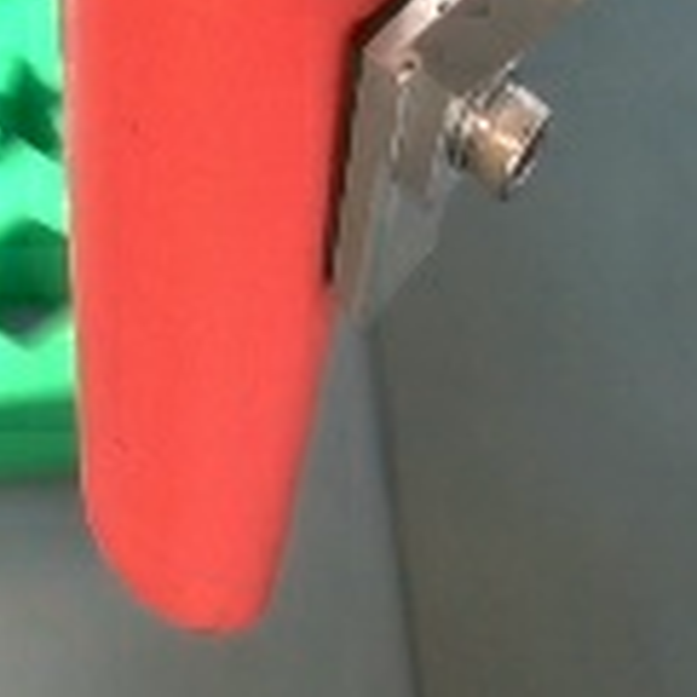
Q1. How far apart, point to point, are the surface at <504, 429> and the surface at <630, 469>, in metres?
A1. 0.055 m.

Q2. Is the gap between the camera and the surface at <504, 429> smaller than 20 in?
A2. Yes.

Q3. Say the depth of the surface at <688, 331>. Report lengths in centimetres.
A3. 35.4 cm.

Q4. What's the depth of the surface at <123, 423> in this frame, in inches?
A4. 6.6 in.

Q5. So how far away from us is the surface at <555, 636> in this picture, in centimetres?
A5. 35.1 cm.

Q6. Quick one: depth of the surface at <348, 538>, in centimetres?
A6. 40.8 cm.

